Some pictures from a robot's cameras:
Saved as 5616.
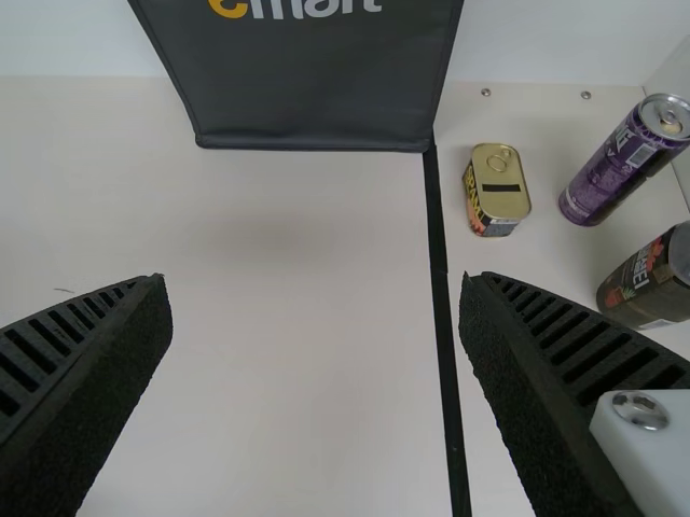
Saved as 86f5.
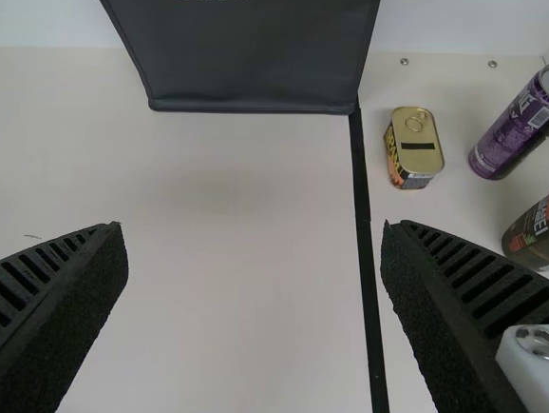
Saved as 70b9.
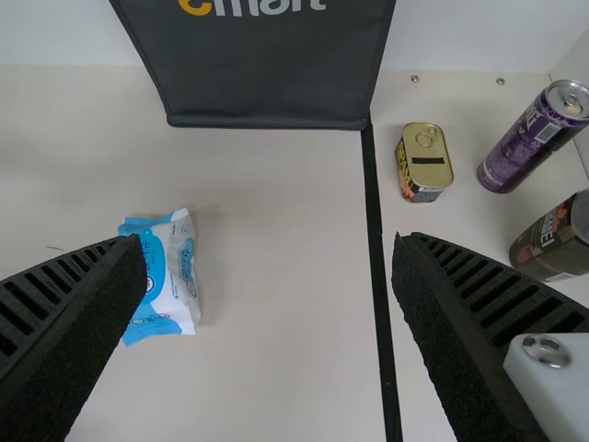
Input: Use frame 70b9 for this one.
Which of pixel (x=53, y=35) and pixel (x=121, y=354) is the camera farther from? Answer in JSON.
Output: {"value": "pixel (x=53, y=35)"}
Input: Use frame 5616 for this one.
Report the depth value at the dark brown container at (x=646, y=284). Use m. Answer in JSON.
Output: {"value_m": 0.376}
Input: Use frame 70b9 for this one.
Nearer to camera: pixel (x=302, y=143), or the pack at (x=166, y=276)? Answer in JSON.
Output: {"value": "pack at (x=166, y=276)"}
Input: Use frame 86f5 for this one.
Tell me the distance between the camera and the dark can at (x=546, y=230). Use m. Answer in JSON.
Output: {"value_m": 0.370}
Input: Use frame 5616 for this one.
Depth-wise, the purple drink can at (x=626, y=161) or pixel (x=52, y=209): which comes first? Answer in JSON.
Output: {"value": "purple drink can at (x=626, y=161)"}
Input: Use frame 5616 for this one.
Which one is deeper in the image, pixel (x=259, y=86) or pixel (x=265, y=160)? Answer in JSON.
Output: {"value": "pixel (x=265, y=160)"}
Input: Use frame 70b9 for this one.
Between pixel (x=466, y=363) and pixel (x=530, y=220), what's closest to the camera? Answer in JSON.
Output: {"value": "pixel (x=466, y=363)"}
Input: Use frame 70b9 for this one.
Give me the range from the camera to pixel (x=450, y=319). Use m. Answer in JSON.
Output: {"value_m": 0.076}
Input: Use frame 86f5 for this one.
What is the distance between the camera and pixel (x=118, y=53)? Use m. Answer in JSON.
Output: {"value_m": 0.589}
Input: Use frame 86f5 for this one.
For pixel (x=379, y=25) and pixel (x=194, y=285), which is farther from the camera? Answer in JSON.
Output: {"value": "pixel (x=379, y=25)"}
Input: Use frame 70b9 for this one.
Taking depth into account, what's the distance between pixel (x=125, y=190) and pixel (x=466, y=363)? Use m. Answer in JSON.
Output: {"value_m": 0.504}
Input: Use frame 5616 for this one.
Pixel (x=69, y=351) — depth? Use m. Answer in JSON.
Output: {"value_m": 0.080}
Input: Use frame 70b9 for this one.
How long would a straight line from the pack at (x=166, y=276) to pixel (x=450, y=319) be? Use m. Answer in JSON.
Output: {"value_m": 0.354}
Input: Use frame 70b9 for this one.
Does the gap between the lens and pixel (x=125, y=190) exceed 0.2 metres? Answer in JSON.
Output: {"value": true}
